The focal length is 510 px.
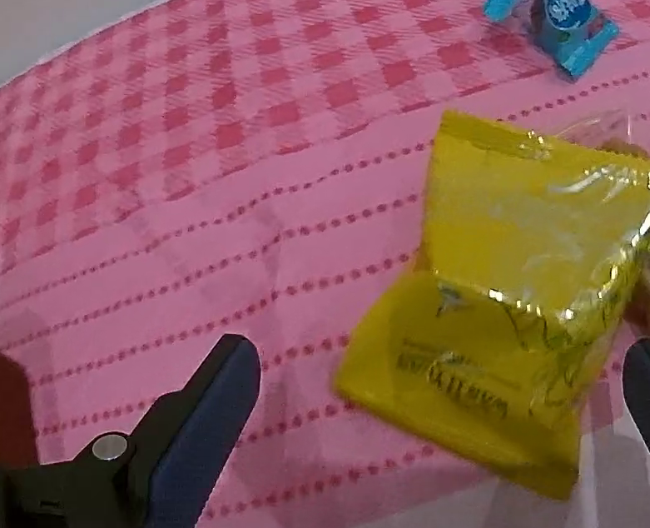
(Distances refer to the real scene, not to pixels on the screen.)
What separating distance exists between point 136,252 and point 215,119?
0.226ft

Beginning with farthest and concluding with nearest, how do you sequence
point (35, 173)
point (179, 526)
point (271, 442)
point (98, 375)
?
point (35, 173) → point (98, 375) → point (271, 442) → point (179, 526)

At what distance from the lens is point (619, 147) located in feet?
0.500

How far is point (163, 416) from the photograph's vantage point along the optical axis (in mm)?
88

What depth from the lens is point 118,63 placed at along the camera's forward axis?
0.266m

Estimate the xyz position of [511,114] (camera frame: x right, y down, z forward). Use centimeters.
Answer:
(7.1, -5.7, 18.1)

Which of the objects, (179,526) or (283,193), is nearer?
(179,526)

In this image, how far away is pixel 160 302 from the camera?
182mm

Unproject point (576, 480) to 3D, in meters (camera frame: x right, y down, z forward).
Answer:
(0.064, 0.061, 0.117)

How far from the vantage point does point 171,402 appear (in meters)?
0.091

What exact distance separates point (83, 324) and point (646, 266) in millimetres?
197

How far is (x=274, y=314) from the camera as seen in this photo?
0.168 m

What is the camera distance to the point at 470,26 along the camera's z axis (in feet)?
0.682

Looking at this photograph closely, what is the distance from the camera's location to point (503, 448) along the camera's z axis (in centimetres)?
12.4

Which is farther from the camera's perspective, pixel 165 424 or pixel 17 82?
pixel 17 82

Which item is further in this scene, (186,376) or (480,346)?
(186,376)

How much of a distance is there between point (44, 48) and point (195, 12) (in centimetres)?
12.3

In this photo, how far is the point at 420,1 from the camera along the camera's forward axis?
230 mm

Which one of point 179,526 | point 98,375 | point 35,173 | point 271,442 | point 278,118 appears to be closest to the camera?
point 179,526

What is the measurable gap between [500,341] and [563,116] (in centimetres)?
10.4

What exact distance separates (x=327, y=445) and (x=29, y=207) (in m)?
0.189

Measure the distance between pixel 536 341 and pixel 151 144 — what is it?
0.183 metres

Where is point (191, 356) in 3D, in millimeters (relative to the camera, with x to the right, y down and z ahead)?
(-46, 32, 170)
